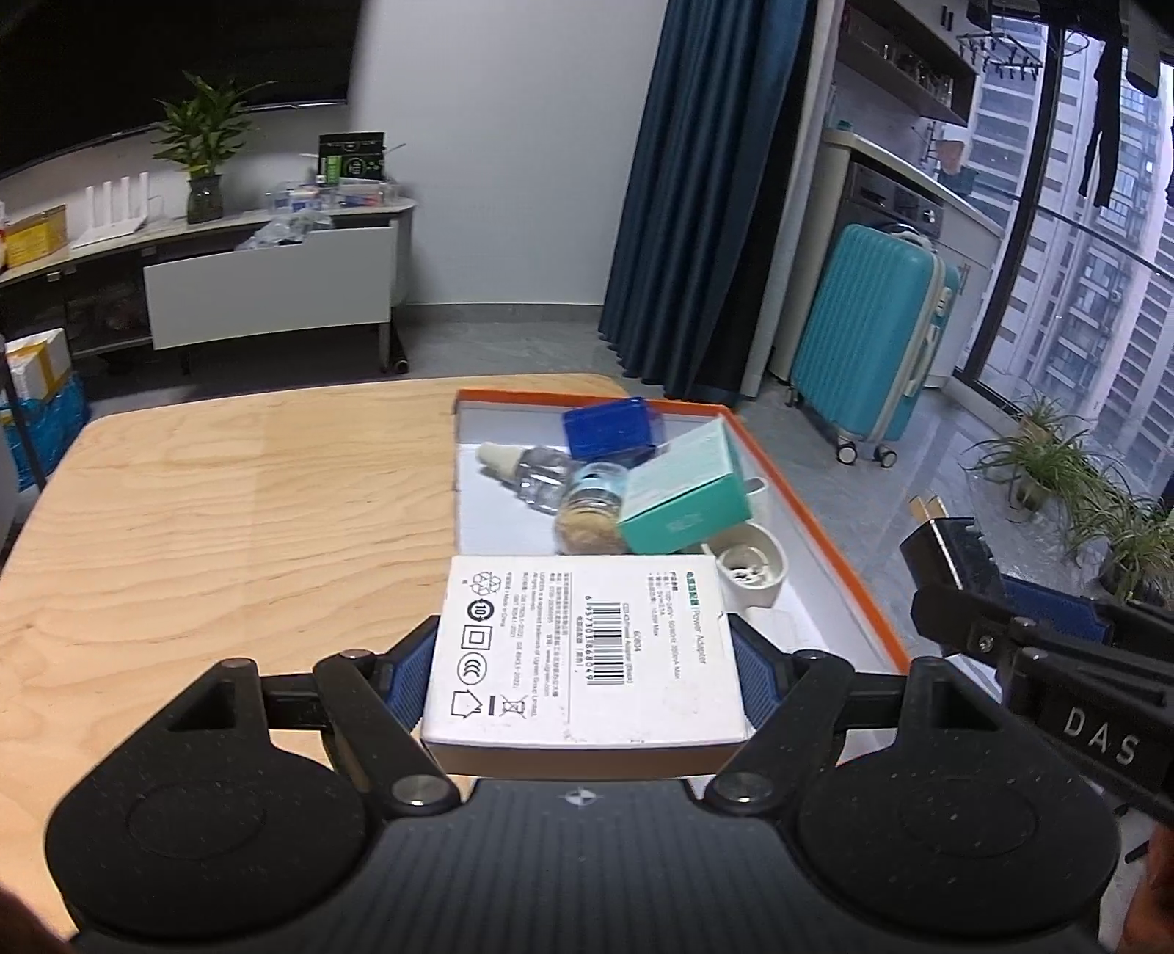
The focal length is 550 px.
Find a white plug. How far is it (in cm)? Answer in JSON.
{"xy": [753, 577], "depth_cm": 30.8}
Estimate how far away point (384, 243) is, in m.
1.074
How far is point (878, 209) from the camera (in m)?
1.432
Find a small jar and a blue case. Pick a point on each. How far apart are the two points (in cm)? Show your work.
Small jar: pixel (591, 518), depth: about 32.8 cm
Blue case: pixel (610, 434), depth: about 36.4 cm
Offset across the image: about 5.7 cm
Depth offset = 36.4 - 32.8 = 3.6 cm
Distance = sqrt(offset across the image^2 + depth offset^2) = sqrt(5.7^2 + 3.6^2) = 6.7 cm
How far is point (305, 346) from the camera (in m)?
1.452
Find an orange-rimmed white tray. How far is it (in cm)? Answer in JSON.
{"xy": [822, 536], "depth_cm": 34.3}
